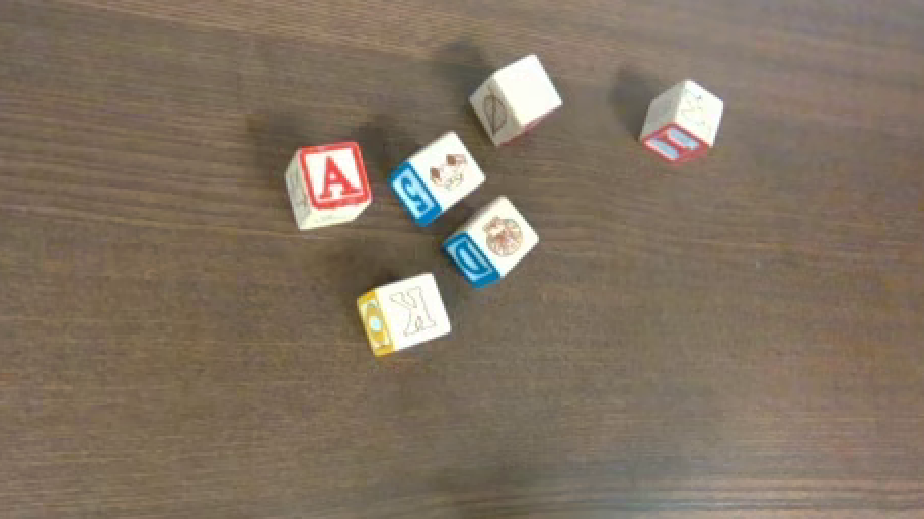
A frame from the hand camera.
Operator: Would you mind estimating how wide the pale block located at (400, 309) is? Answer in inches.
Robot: Approximately 1.5 inches
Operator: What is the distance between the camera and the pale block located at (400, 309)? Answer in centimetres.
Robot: Approximately 30.7 centimetres
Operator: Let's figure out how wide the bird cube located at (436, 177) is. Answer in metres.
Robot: Approximately 0.040 metres
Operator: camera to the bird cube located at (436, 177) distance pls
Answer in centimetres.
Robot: Approximately 32.2 centimetres
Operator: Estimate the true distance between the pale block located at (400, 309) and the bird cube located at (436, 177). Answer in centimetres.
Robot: Approximately 7.0 centimetres
